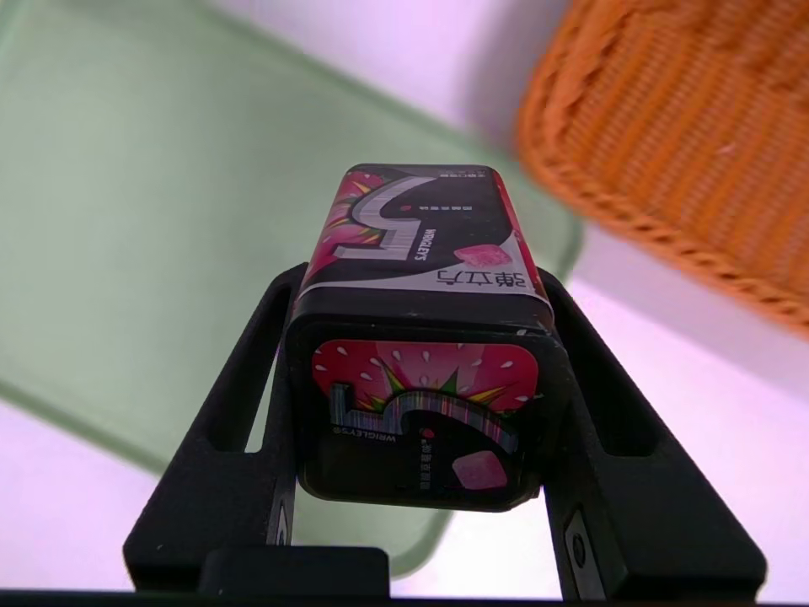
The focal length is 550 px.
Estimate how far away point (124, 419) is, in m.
0.331
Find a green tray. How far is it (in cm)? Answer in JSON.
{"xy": [145, 142], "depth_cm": 33.4}
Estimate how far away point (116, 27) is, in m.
0.334
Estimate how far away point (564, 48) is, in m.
0.260
